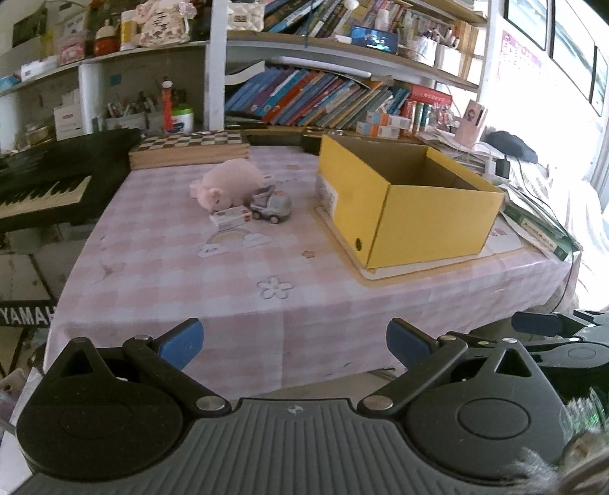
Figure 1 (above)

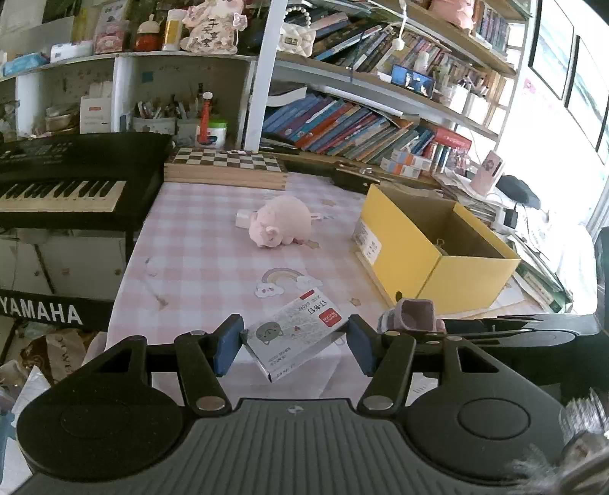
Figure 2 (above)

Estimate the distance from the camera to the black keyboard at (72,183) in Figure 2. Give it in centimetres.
~47.0 centimetres.
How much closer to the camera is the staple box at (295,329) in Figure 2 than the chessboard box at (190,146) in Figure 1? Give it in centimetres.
43.4 centimetres.
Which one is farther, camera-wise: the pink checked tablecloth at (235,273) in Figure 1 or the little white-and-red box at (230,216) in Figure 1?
The little white-and-red box.
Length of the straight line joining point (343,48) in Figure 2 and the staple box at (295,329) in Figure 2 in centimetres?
~82.5 centimetres.
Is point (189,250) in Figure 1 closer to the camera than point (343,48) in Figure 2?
Yes.
